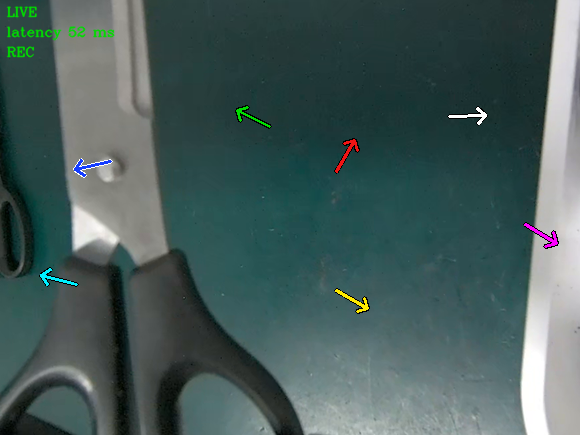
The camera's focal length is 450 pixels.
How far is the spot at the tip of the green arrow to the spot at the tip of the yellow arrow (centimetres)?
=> ~12.3 cm.
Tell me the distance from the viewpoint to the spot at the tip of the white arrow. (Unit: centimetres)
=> ~19.7 cm.
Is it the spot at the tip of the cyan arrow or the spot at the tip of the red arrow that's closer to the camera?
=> The spot at the tip of the red arrow.
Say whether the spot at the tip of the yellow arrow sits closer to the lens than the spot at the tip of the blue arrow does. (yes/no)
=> No.
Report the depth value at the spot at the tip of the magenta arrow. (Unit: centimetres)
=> ~12.7 cm.
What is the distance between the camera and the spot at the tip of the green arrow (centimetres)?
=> ~25.1 cm.
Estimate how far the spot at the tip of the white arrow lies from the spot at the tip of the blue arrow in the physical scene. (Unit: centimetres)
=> ~16.9 cm.
